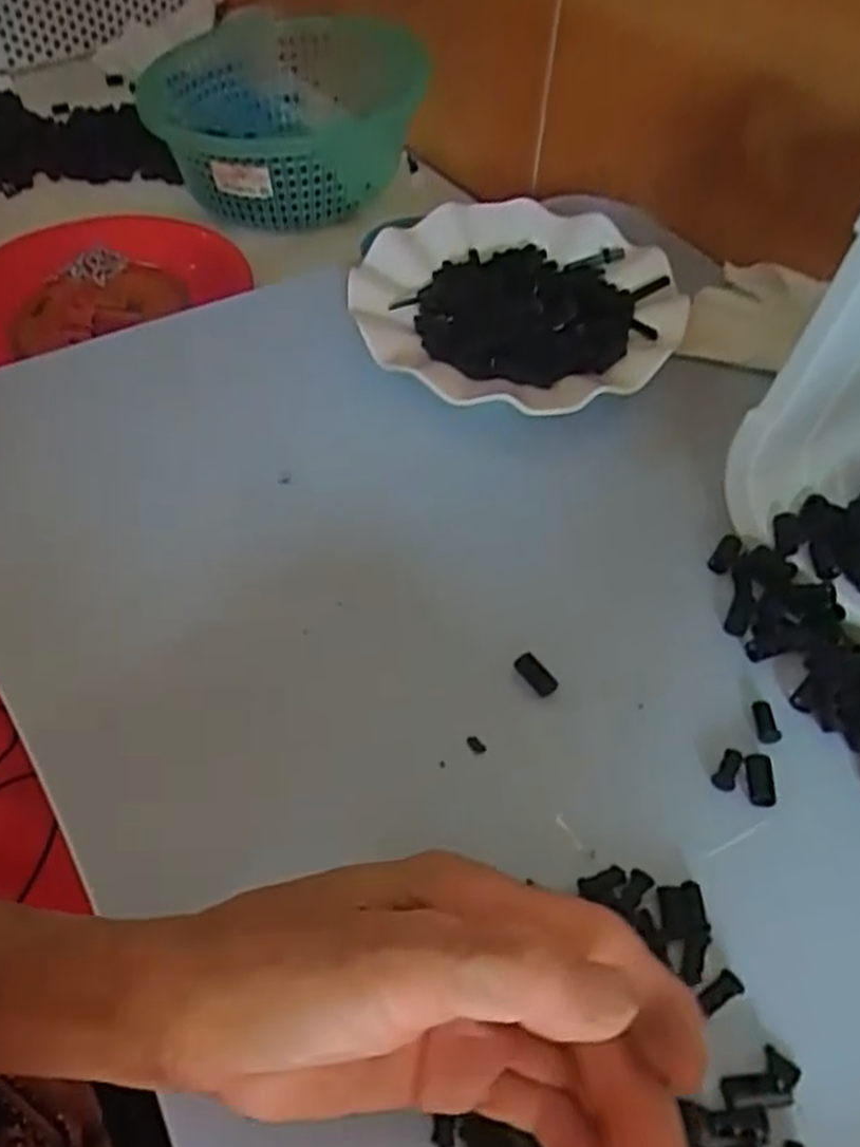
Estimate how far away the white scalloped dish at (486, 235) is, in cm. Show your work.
Opposite edges: (348, 280), (687, 325)
Real size ≈ 19.2 cm
Apparent size = √((687 − 348)² + (325 − 280)²) = 342 px
Focal length ≈ 830 px
Depth = focal length × real size ÷ apparent size = 830 × 19.2 ÷ 342 = 46.6 cm
